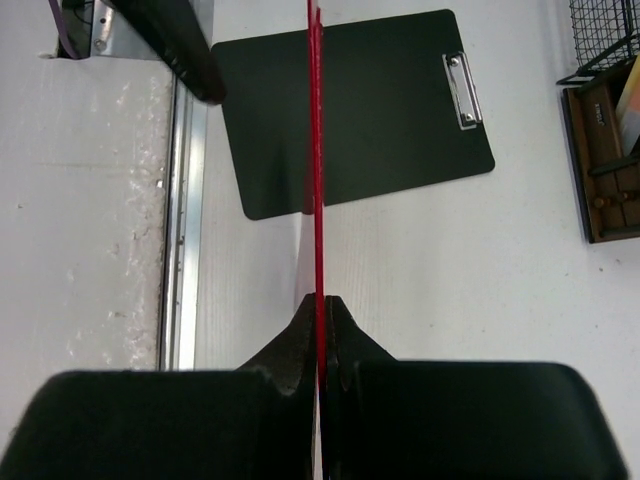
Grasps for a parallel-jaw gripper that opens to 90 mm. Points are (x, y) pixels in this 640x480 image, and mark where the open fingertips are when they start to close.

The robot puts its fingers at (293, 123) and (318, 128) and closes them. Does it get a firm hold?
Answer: No

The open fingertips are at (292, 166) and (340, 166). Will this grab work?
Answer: Yes

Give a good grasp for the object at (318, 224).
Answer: [[303, 156], [329, 157]]

